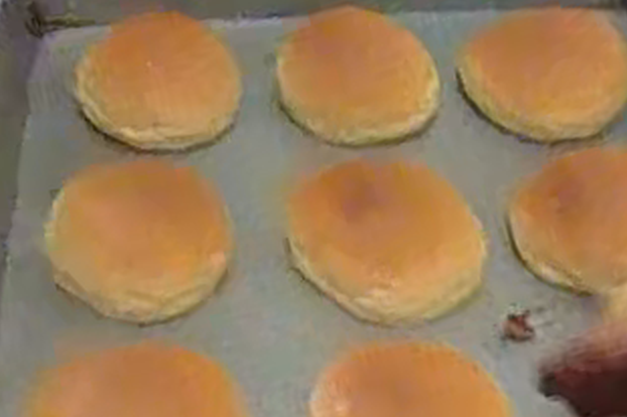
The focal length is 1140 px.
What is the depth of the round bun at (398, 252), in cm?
60.9
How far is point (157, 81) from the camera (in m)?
0.667
